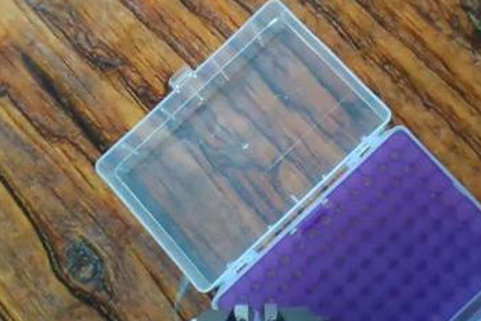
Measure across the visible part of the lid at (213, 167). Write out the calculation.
Actual span ≈ 13.6 cm
Endpoints: (150, 232), (329, 50)
Span in the image = √((329 - 150)² + (232 - 50)²) = 255 px
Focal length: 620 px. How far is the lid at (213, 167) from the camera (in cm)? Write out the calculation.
Depth = focal length · actual span / span in the image = 620 · 13.6 / 255 = 33.1 cm
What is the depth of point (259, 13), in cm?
33.1
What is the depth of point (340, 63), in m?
0.312
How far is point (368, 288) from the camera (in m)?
0.289
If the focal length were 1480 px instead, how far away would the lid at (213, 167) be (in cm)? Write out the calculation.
Depth = focal length · actual span / span in the image = 1480 · 13.6 / 255 = 78.9 cm
